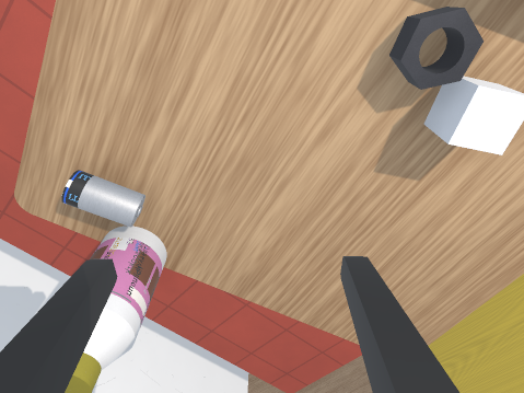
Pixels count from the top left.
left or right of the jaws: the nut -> Confirmed: right.
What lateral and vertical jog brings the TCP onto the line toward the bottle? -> You'd go 7.9 cm left and 9.9 cm down.
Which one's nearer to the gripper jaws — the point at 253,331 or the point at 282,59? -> the point at 282,59
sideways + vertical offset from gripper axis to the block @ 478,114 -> The move is 13.4 cm right and 1.8 cm up.
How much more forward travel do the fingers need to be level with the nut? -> 12.5 cm or so.
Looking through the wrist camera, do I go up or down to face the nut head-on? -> Move up in the image.
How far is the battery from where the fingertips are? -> It's 16.3 cm.
